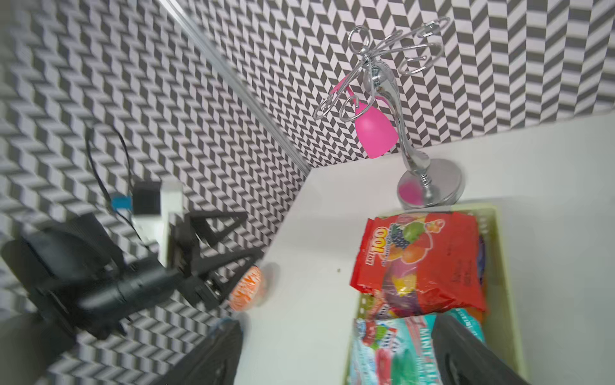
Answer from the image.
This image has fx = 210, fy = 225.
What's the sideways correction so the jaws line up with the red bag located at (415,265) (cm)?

12.9 centimetres right

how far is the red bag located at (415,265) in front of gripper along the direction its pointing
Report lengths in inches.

6.7 inches

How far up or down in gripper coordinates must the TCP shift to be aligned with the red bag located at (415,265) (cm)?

12.1 centimetres down

